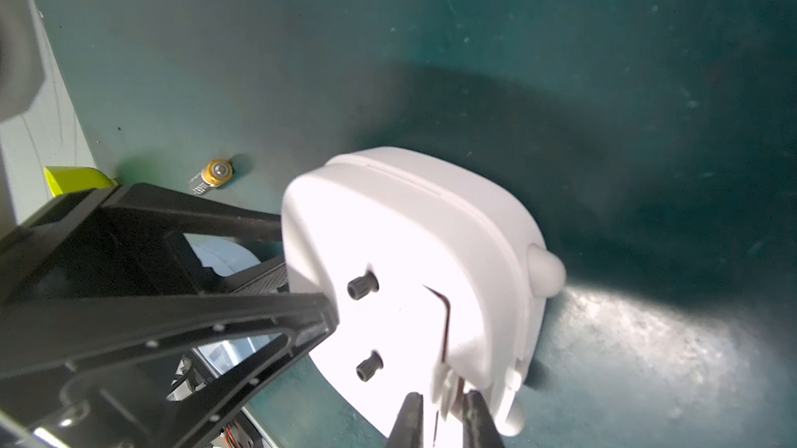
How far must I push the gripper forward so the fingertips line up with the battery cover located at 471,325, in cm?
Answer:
0.9 centimeters
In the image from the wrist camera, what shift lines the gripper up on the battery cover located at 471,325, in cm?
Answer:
1.0 centimeters to the right, 2.2 centimeters up
